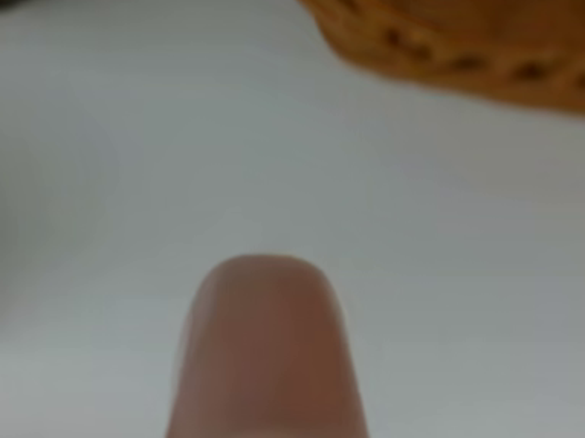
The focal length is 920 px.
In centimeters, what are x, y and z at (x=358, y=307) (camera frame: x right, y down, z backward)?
(2.1, 2.8, -28.9)

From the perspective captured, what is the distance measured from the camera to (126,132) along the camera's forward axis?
29.4 centimetres

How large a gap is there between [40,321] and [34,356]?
12mm

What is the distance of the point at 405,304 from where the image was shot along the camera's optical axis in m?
0.288

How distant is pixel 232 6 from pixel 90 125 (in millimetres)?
58

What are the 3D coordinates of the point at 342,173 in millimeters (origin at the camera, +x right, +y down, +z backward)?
(16, -14, -290)

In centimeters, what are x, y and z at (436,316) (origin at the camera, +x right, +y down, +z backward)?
(4.5, 3.0, -28.8)

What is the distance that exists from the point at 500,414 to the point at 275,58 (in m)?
0.131

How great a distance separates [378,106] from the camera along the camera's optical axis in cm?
29.0

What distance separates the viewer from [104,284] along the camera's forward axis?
0.963 feet

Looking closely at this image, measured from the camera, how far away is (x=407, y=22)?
0.224 m

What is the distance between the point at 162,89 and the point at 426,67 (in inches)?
3.99

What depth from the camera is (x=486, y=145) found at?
0.945 ft

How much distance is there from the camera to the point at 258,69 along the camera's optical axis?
0.959 feet

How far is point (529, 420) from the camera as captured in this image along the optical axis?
286mm

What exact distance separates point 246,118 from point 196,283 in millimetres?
55

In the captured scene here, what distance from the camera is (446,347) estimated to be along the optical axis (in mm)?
288

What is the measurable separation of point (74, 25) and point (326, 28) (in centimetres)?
11.0
